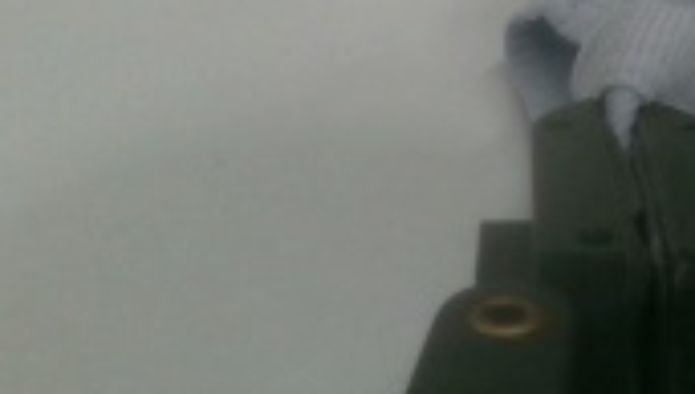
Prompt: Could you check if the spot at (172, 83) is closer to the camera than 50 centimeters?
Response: yes

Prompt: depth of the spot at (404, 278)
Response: I'd estimate 19.4 centimeters.

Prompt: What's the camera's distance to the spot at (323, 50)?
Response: About 22.0 centimeters from the camera.

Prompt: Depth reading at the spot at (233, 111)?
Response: About 20.8 centimeters from the camera.

